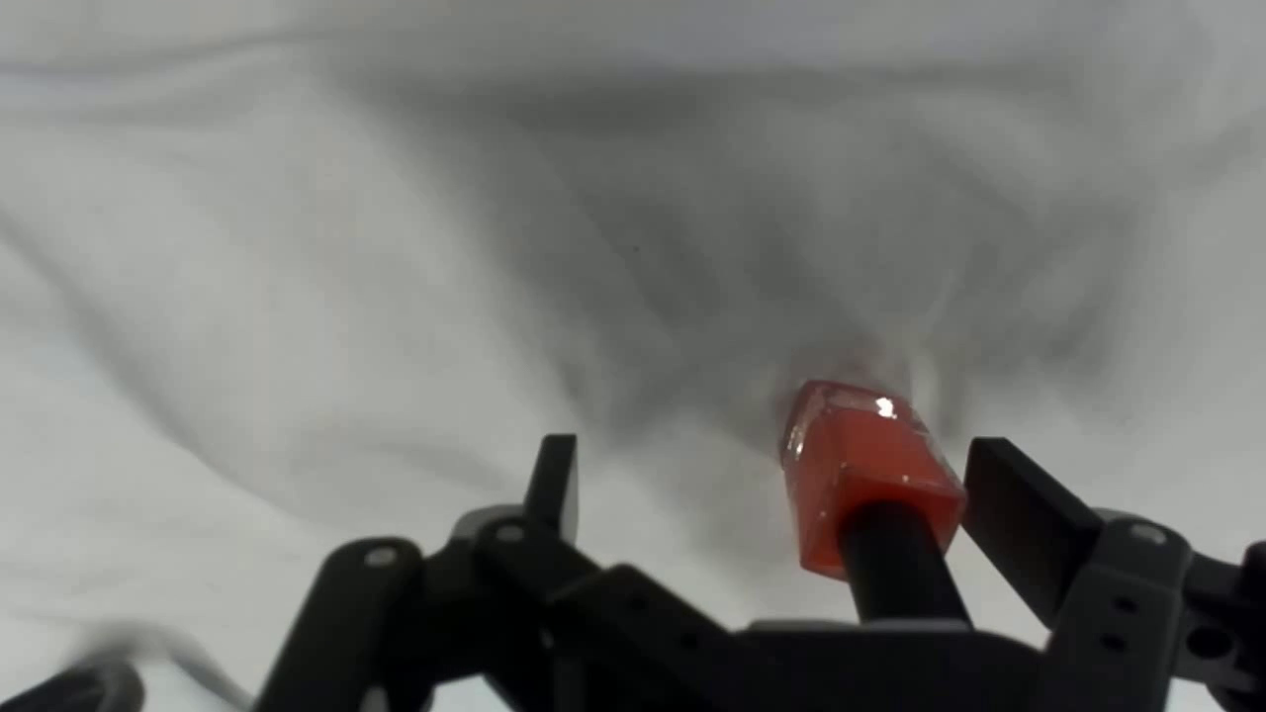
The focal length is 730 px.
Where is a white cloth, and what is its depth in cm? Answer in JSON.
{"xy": [415, 233], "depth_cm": 17.4}
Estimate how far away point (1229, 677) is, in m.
0.11
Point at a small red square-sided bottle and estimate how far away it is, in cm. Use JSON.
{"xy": [863, 456], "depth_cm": 14.7}
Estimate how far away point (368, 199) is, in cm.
17.2
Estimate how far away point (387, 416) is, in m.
0.19
